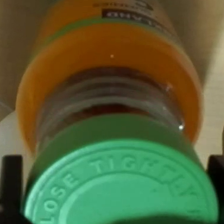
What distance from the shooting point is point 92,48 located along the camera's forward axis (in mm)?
180

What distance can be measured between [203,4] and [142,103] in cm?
19.3

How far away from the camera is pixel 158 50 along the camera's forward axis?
183mm

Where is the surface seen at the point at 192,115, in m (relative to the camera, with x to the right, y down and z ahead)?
(0.034, 0.002, 0.196)

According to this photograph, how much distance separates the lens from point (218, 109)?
1.244 feet

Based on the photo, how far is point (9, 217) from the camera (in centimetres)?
11.2

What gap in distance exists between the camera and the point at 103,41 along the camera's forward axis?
18.0 cm

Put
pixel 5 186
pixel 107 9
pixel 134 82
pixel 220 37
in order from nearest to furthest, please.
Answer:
1. pixel 5 186
2. pixel 134 82
3. pixel 107 9
4. pixel 220 37

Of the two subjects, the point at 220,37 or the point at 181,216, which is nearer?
the point at 181,216

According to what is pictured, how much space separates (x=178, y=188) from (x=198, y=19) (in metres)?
0.22

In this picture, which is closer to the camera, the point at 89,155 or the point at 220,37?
the point at 89,155

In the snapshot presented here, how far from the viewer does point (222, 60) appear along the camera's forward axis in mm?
359

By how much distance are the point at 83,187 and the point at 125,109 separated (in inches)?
1.39

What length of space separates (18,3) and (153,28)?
0.541 feet

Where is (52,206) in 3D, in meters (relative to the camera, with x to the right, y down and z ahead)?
(-0.020, 0.031, 0.141)

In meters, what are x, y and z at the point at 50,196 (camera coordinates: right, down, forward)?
(-0.020, 0.028, 0.140)

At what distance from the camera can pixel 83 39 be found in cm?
18.0

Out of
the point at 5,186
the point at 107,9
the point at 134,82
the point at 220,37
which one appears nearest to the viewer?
the point at 5,186

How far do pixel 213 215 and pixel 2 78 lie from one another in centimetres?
24.7

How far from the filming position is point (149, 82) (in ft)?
0.60

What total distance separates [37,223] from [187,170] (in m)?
0.05

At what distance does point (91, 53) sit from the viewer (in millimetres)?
180

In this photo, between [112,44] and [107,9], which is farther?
[107,9]
